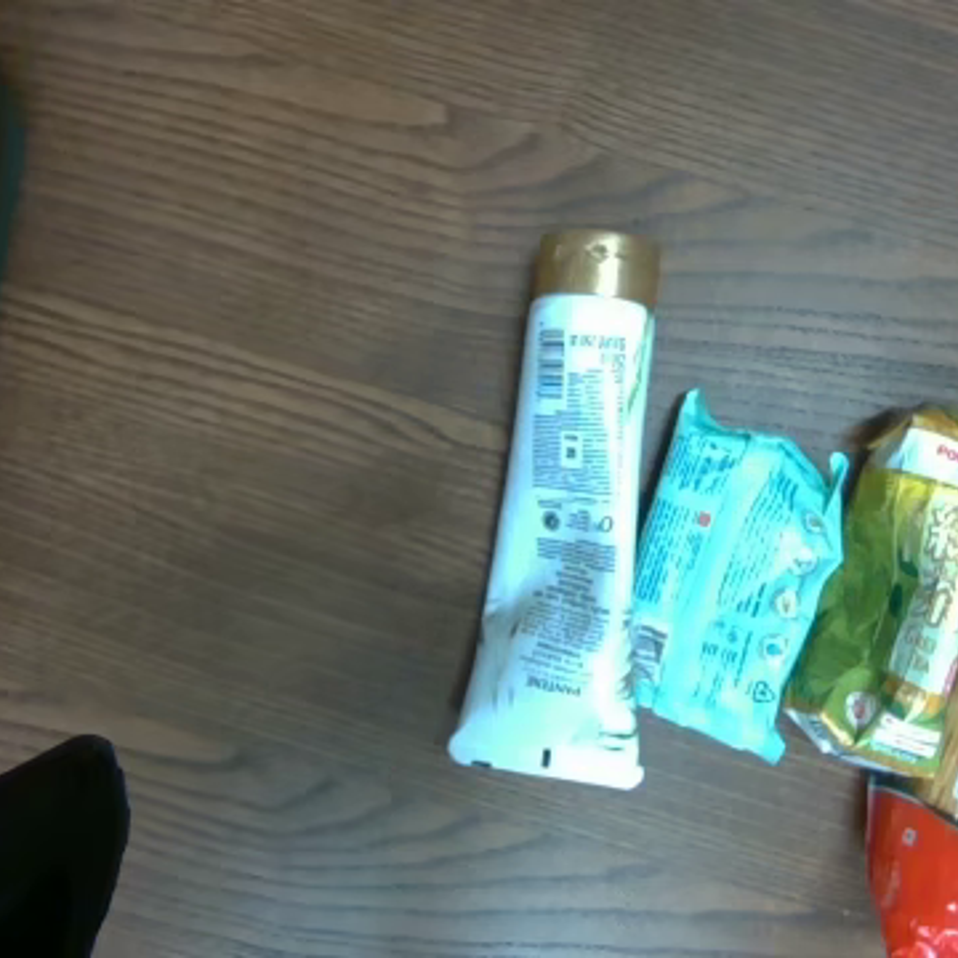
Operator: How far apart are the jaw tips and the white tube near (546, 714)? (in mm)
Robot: roughly 243mm
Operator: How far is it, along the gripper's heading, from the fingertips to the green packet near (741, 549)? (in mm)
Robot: 223mm in the pointing direction.
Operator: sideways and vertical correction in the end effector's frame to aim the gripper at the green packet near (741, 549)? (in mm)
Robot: Shift 69mm right and 102mm down.
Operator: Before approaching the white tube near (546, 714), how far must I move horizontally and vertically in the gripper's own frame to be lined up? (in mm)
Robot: The gripper should go 7mm left and 154mm down.
